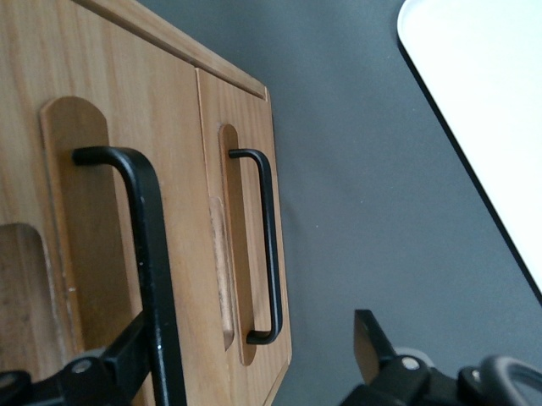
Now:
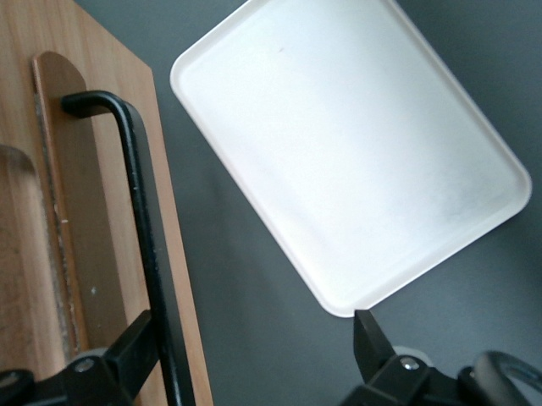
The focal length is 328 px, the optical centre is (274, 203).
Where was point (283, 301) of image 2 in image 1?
[498, 302]
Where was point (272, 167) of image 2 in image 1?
[521, 144]
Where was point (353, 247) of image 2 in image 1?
out of view
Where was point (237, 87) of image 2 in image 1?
[493, 33]
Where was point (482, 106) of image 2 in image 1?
out of view
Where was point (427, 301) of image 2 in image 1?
out of view
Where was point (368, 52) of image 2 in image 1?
out of view
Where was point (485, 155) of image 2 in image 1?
out of view
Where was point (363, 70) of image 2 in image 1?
out of view
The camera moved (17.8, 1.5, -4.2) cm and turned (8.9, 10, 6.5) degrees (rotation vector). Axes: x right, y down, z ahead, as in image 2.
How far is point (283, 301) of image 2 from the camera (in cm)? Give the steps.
Same point in image 1: (498, 302)
Lens distortion: small
With the camera's turn undone = (498, 302) rotated by (-8.9, -10, -6.5) degrees = (443, 325)
Parallax in x = 443 - 283 = 160 px
Pixels from centre = 443 - 274 = 169 px
Depth = (focal length × move right - pixels from centre × move ahead) / parallax = (328 × 17.8 - 169 × (-4.2)) / 160 = (5838.4 - (-709.8)) / 160 = 6548.2 / 160 = 40.9 cm
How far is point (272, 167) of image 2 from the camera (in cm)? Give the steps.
Same point in image 1: (521, 144)
Lens distortion: small
With the camera's turn undone = (521, 144) rotated by (-8.9, -10, -6.5) degrees = (433, 178)
Parallax in x = 433 - 272 = 161 px
Pixels from centre = 433 - 274 = 159 px
Depth = (focal length × move right - pixels from centre × move ahead) / parallax = (328 × 17.8 - 159 × (-4.2)) / 161 = (5838.4 - (-667.8)) / 161 = 6506.2 / 161 = 40.4 cm
